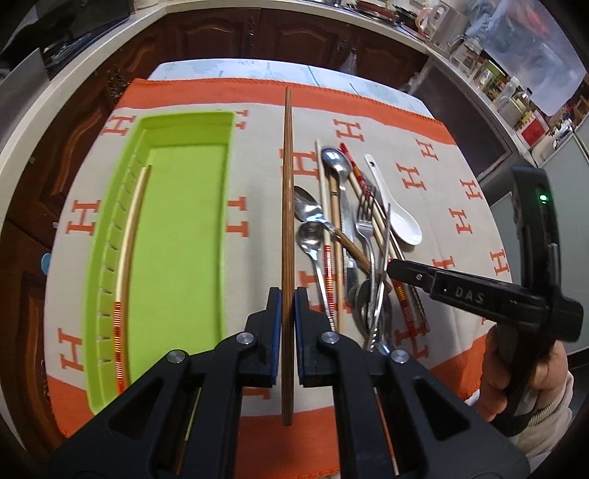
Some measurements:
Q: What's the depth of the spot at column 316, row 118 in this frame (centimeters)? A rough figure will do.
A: ~31 centimeters
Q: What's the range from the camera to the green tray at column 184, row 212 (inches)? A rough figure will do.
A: ~8 inches
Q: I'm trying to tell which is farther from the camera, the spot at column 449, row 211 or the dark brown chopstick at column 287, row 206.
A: the spot at column 449, row 211
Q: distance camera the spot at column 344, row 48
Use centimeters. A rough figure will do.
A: ~68 centimeters
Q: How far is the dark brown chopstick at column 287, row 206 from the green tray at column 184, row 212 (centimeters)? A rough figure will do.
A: ~12 centimeters
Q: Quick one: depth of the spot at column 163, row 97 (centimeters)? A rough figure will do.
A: ~27 centimeters
